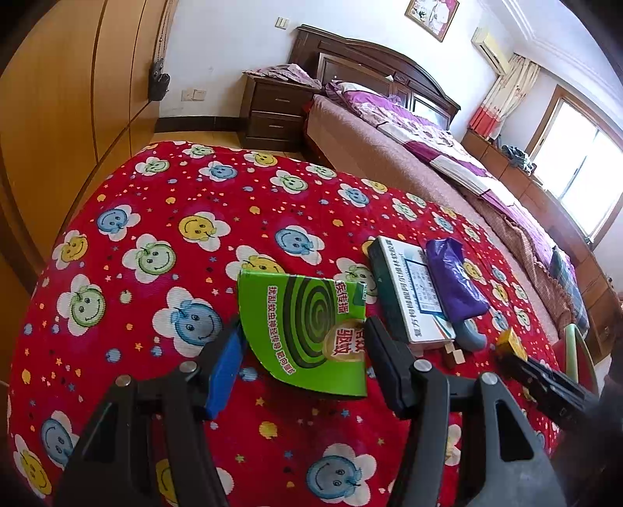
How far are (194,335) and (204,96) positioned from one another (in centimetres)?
185.0

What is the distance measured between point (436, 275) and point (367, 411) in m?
0.115

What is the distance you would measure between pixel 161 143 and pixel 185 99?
5.313ft

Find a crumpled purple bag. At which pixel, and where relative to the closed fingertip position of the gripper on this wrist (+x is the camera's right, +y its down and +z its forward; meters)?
(453, 275), offset (0.112, -0.021, 0.031)

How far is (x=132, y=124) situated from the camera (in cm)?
73.1

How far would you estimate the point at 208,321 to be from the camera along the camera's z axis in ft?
0.395

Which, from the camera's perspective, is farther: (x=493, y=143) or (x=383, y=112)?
(x=493, y=143)

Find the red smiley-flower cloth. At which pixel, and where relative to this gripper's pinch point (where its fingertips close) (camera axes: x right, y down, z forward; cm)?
[175, 218], offset (-10.2, -6.5, 3.1)

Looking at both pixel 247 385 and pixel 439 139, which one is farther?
pixel 439 139

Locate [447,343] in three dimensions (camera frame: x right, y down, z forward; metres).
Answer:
(0.104, 0.064, 0.149)

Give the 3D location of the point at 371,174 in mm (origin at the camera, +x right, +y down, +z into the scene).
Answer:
(278, -372, 998)

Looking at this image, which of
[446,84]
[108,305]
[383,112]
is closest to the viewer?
[108,305]

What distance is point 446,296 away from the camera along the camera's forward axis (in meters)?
0.158

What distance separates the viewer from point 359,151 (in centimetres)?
104.7

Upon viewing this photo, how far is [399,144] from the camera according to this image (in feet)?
3.381

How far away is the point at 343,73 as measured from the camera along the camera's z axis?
56.12 inches

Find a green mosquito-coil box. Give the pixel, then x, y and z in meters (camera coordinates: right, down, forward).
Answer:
(307, 332), at (-0.001, 0.032, 0.100)

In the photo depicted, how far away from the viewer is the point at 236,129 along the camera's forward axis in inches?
62.98

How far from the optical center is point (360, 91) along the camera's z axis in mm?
1293

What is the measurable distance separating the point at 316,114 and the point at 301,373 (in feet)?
5.143
